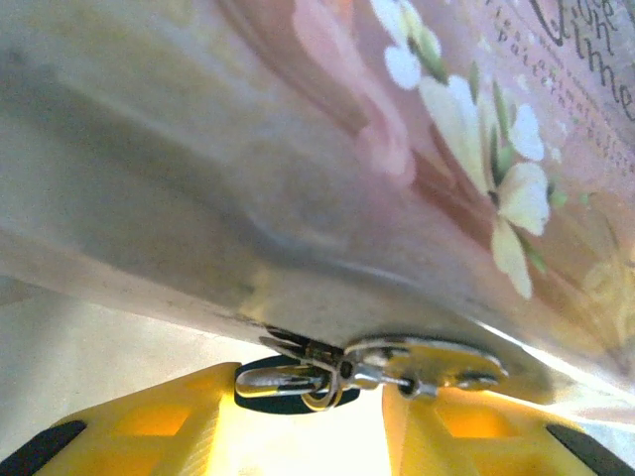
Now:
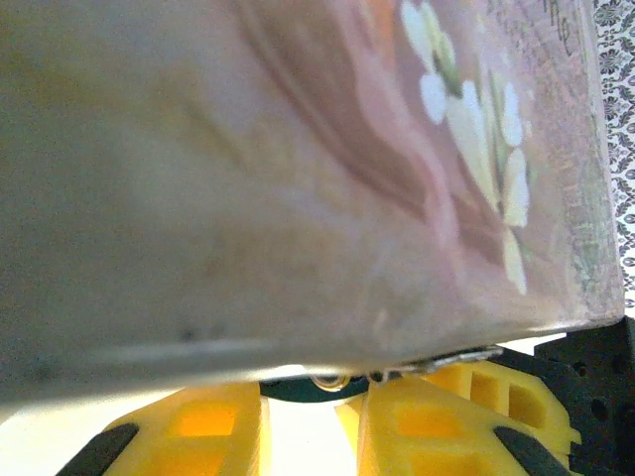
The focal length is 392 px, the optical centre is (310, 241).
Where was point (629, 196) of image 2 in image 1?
out of view
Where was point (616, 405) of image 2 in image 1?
out of view
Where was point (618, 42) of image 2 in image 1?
out of view
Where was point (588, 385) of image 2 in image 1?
out of view
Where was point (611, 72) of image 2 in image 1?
out of view
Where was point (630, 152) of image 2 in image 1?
out of view
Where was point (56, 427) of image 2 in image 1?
out of view
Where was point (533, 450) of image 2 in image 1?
on the gripper
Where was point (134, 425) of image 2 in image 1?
on the gripper
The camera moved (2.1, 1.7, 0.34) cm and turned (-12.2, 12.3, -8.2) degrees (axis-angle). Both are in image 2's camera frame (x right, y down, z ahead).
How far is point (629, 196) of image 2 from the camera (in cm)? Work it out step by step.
Same point in image 1: out of view, so can't triangulate
Depth ≈ 51.7 cm
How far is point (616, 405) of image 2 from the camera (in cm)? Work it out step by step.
Same point in image 1: out of view, so can't triangulate
Depth ≈ 12.0 cm
